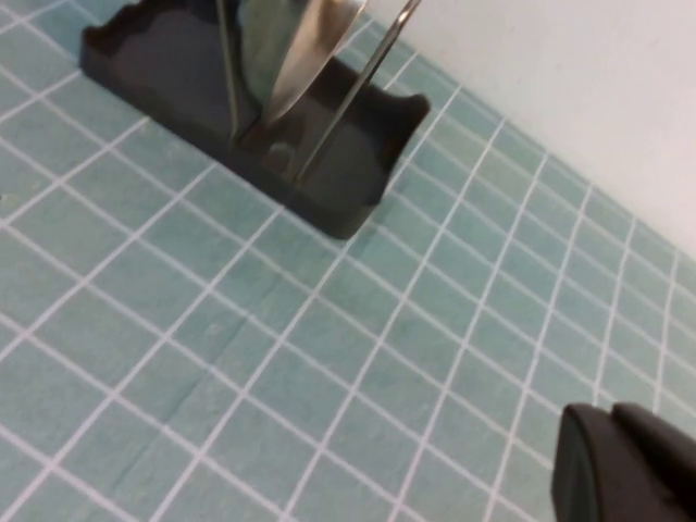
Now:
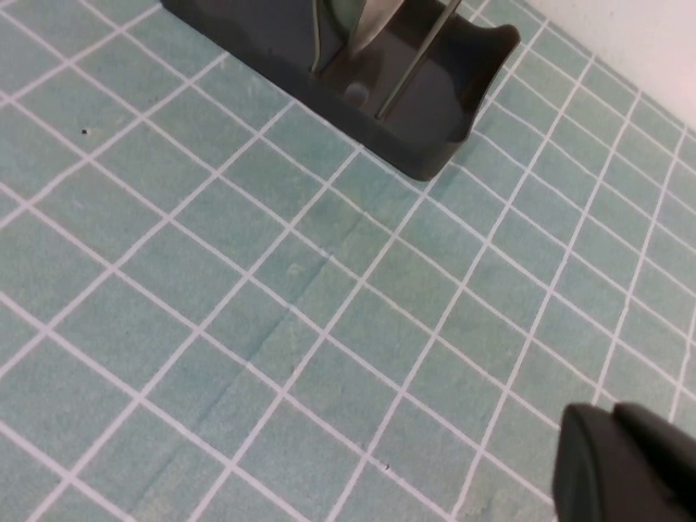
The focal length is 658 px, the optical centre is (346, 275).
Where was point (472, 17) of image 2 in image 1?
[387, 86]
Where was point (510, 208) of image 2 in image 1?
[426, 265]
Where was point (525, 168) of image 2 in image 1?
[440, 226]
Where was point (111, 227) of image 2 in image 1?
[24, 292]
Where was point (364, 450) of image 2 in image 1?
[283, 509]
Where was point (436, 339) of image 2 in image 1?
[355, 395]
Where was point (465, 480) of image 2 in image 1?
out of view
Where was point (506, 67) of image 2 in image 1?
[419, 132]
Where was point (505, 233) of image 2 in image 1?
[421, 289]
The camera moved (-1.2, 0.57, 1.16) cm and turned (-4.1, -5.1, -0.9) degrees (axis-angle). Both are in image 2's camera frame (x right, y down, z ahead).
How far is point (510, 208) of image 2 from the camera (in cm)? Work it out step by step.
Same point in image 1: (426, 265)
Lens distortion: small
With the camera's turn undone = (426, 265) rotated by (4.1, 5.1, 0.9) degrees = (487, 219)
Disparity in x = 487 - 510 = -23 px
Pixels from centre = 487 - 346 = 141 px
Depth = (focal length * move right - pixels from centre * move ahead) / disparity = (658 * (-1.2) - 141 * 1.16) / (-23) = (-789.6 - 163.56) / (-23) = -953.16 / (-23) = 41.4 cm
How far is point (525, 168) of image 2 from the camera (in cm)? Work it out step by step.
Same point in image 1: (440, 226)
Lens distortion: small
With the camera's turn undone = (440, 226) rotated by (4.1, 5.1, 0.9) degrees = (503, 179)
Disparity in x = 503 - 525 = -22 px
Pixels from centre = 503 - 346 = 157 px
Depth = (focal length * move right - pixels from centre * move ahead) / disparity = (658 * (-1.2) - 157 * 1.16) / (-22) = (-789.6 - 182.12) / (-22) = -971.72 / (-22) = 44.2 cm
